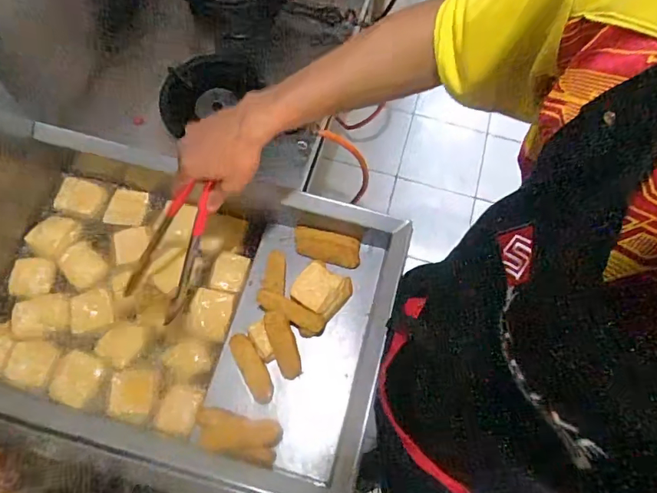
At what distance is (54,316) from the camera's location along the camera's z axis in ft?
2.337

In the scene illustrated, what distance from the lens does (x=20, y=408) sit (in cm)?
58.2

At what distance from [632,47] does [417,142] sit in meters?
1.397

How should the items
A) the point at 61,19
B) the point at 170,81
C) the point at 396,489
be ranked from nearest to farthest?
the point at 396,489, the point at 170,81, the point at 61,19

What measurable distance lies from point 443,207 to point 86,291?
131.0 cm

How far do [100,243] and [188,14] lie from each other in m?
0.666

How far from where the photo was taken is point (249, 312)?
69.4cm

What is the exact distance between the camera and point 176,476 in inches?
21.57

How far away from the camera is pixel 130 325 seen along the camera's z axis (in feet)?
2.370

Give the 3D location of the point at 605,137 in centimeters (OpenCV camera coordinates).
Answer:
(15.5, -6.1, 25.9)

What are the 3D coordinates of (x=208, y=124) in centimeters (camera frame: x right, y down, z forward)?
(-13.5, -13.8, 52.0)

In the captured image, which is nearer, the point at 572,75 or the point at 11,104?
the point at 572,75

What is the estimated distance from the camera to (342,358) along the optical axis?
687mm

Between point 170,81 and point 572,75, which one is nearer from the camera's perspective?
point 572,75

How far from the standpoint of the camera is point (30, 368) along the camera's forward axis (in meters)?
0.686

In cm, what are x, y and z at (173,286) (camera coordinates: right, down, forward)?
(-24.6, 6.3, 73.3)

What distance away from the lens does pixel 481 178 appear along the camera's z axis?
169.8 cm

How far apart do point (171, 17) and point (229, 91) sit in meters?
0.299

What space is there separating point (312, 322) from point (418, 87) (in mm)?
351

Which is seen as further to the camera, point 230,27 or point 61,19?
point 230,27

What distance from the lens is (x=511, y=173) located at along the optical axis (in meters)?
1.691

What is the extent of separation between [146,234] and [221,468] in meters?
0.384

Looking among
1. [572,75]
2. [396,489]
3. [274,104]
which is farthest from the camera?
[396,489]
